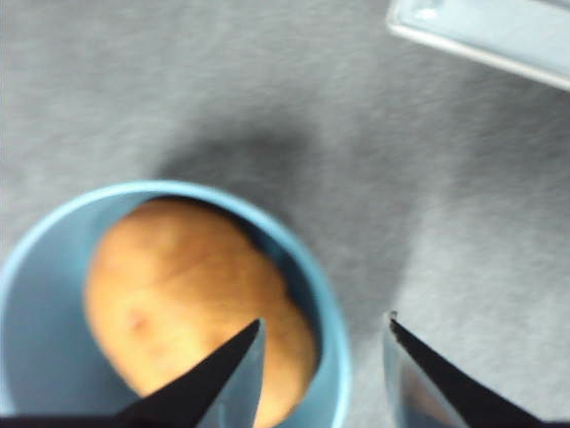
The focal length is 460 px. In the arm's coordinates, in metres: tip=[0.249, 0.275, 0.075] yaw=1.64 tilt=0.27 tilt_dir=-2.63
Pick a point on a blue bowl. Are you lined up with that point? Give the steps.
Blue bowl: pixel (37, 346)
Spot straight below the gripper: (333, 316)
Error right in the picture ≈ -0.108 m
Error up in the picture ≈ -0.018 m
Picture right, in the arm's axes = (cos(yaw), sin(yaw)) = (cos(1.64), sin(1.64)) = (-0.069, 0.998)
Picture up, in the arm's axes = (-sin(yaw), cos(yaw)) = (-0.998, -0.069)
Move = error right × picture right + error up × picture up = -0.108 × (-0.069, 0.998) + (-0.018) × (-0.998, -0.069) = (0.025, -0.107) m
Goal = tip + move = (0.249, 0.275) + (0.025, -0.107) = (0.274, 0.168) m
Distance to move = √(0.025² + (-0.107)²) = 0.110 m
Lined up (within 0.02 m)? 0.110 ≥ 0.02, so no
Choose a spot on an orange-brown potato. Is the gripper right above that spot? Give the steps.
Orange-brown potato: pixel (180, 295)
Spot straight below the gripper: (333, 316)
Error right in the picture ≈ -0.046 m
Error up in the picture ≈ 0.008 m
Picture right, in the arm's axes = (cos(yaw), sin(yaw)) = (cos(1.64), sin(1.64)) = (-0.069, 0.998)
Picture up, in the arm's axes = (-sin(yaw), cos(yaw)) = (-0.998, -0.069)
Move = error right × picture right + error up × picture up = -0.046 × (-0.069, 0.998) + 0.008 × (-0.998, -0.069) = (-0.005, -0.046) m
Goal = tip + move = (0.249, 0.275) + (-0.005, -0.046) = (0.244, 0.229) m
Distance to move = √((-0.005)² + (-0.046)²) = 0.046 m
Lined up (within 0.02 m)? 0.046 ≥ 0.02, so no
